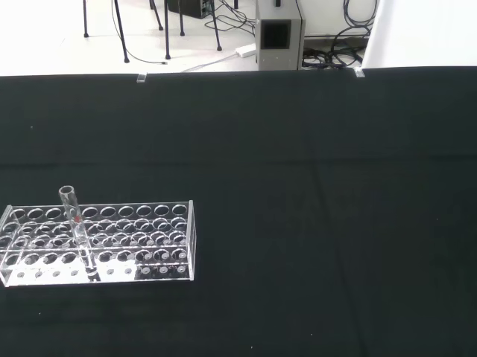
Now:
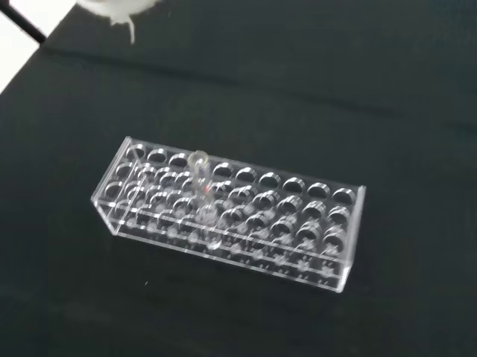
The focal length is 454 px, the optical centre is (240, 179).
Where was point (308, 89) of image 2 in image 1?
[151, 158]
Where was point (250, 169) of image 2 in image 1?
[110, 207]
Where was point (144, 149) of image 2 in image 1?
[24, 210]
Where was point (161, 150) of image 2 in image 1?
[38, 208]
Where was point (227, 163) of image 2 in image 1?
[93, 207]
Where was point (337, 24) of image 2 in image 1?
[166, 115]
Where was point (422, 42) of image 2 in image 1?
[226, 118]
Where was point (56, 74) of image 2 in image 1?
out of view
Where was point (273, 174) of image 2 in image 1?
[128, 206]
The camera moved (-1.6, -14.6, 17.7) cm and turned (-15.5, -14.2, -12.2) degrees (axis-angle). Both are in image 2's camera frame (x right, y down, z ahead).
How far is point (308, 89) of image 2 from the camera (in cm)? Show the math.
In image 1: (151, 158)
Lens distortion: small
With the camera's turn undone = (151, 158) rotated by (15.5, 14.2, 12.2) degrees = (283, 25)
Shift in y = 25 - 89 = -64 px
Pixels from centre = 25 - 179 = -154 px
Depth = (focal length * move down - pixels from centre * move ahead) / shift = (454 * (-14.6) - (-154) * 17.7) / (-64) = (-6628.4 - (-2725.8)) / (-64) = -3902.6 / (-64) = 61.0 cm
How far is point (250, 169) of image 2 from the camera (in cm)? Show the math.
In image 1: (110, 207)
Lens distortion: small
With the camera's turn undone = (110, 207) rotated by (15.5, 14.2, 12.2) degrees = (234, 68)
Shift in y = 68 - 169 = -101 px
Pixels from centre = 68 - 179 = -111 px
Depth = (focal length * move down - pixels from centre * move ahead) / shift = (454 * (-14.6) - (-111) * 17.7) / (-101) = (-6628.4 - (-1964.7)) / (-101) = -4663.7 / (-101) = 46.2 cm
